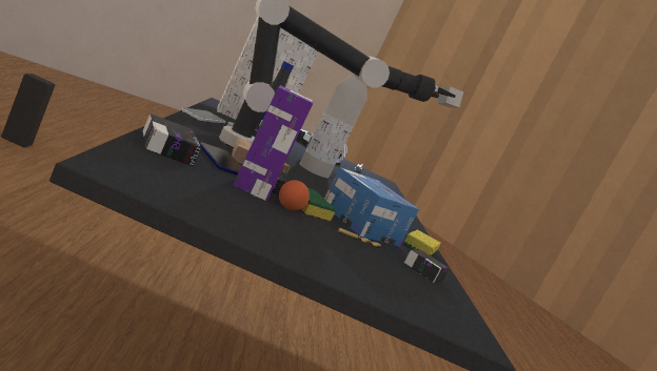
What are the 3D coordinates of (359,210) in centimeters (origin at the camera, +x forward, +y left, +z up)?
(119.4, -6.1, -5.0)

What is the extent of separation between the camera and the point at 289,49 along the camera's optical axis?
1.78 metres

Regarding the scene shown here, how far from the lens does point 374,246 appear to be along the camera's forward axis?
1.15 m

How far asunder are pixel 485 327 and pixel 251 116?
2.351ft

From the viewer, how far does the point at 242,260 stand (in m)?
0.83

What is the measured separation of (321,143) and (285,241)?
0.66 m

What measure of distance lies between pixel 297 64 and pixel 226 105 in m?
0.25

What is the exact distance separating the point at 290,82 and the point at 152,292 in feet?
2.70

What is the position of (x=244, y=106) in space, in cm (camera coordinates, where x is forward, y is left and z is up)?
(140.8, 19.9, 18.7)

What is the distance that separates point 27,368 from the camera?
1352mm

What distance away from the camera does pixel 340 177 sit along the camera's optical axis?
1264 mm

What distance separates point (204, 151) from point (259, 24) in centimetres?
34.2

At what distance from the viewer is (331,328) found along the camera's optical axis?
235.1 cm

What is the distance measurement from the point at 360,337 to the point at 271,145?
149.9 cm

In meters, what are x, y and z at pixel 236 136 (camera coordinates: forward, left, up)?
(1.396, 0.217, 0.116)

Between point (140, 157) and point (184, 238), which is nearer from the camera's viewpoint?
point (184, 238)

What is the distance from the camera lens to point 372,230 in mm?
1188

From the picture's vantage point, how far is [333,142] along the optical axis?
1563mm

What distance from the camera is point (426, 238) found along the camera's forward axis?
1.33 meters
